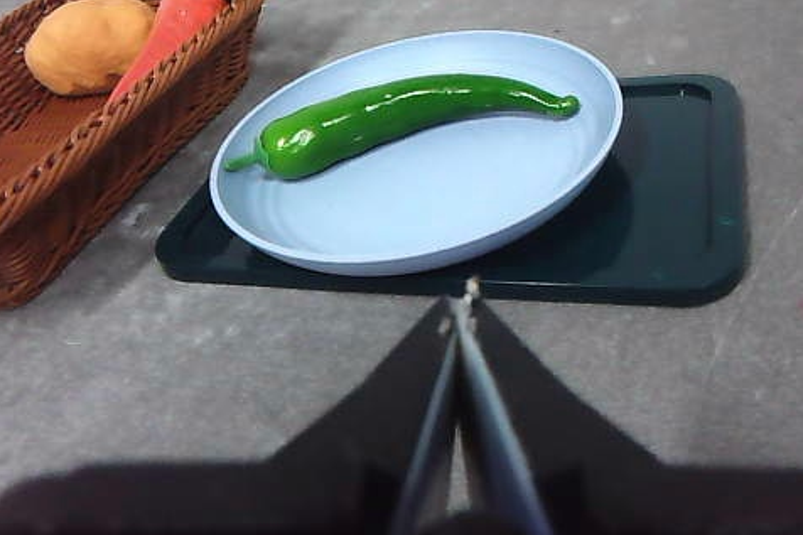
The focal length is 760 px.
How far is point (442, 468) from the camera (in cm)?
10.8
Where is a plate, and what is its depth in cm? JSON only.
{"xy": [463, 208], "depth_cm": 34.8}
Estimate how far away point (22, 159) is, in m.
0.460
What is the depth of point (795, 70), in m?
0.401
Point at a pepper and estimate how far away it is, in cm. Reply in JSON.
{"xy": [410, 115], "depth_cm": 39.6}
